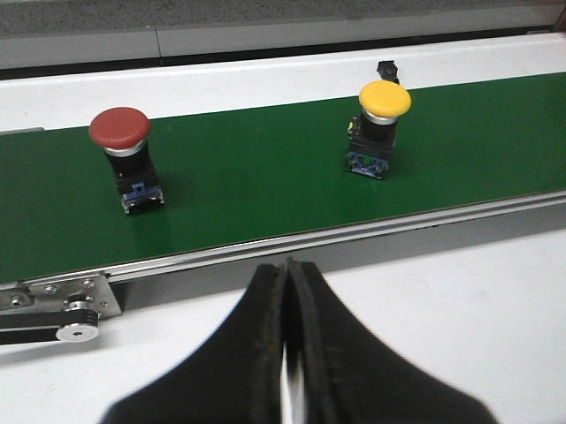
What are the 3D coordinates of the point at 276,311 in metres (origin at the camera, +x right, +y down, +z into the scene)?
(-0.002, 0.025, 0.092)

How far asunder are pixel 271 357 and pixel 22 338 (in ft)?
0.982

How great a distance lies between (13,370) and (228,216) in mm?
194

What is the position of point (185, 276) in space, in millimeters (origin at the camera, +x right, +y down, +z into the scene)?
(-86, 74, 379)

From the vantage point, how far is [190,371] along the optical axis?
0.068 meters

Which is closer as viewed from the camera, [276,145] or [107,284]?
[107,284]

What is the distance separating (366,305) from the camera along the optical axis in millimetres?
370

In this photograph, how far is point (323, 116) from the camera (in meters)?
0.414

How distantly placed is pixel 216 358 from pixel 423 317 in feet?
1.079

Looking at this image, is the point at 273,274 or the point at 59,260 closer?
the point at 273,274

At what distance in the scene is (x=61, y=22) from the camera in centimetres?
49.1

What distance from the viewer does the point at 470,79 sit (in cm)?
58.0

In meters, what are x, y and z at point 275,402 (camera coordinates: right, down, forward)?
(-0.001, 0.033, 0.068)

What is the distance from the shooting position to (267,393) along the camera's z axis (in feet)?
0.213

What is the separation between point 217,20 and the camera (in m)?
0.529

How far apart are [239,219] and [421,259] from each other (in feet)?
0.589

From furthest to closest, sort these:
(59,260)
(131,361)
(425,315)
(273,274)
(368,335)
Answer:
(425,315)
(131,361)
(59,260)
(273,274)
(368,335)

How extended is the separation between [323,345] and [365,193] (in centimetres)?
28.7

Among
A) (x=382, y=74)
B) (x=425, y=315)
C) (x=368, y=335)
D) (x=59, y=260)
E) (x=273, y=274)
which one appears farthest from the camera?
(x=382, y=74)

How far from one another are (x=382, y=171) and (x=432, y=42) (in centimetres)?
36.3

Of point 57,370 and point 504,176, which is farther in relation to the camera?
point 504,176

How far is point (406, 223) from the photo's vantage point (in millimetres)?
350

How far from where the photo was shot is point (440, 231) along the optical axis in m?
0.422
